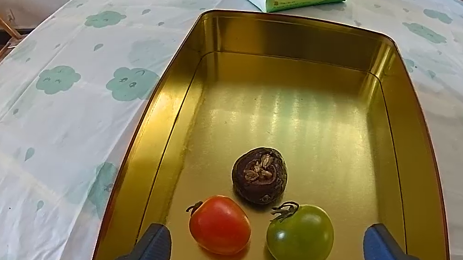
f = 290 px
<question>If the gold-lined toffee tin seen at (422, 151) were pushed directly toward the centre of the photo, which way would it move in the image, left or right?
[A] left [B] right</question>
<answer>A</answer>
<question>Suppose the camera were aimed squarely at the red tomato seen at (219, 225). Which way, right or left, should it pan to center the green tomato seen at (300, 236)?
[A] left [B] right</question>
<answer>B</answer>
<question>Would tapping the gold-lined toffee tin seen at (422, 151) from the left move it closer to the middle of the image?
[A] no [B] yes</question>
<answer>A</answer>
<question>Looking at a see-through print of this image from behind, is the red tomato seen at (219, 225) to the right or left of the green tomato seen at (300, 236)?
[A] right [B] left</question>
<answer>A</answer>
